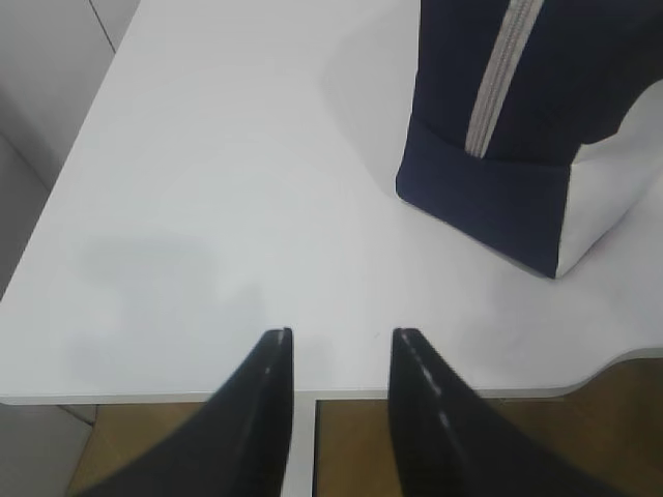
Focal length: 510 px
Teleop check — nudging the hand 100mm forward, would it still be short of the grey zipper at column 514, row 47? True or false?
True
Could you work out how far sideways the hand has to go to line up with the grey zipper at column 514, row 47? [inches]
From here, 3.0in to the right.
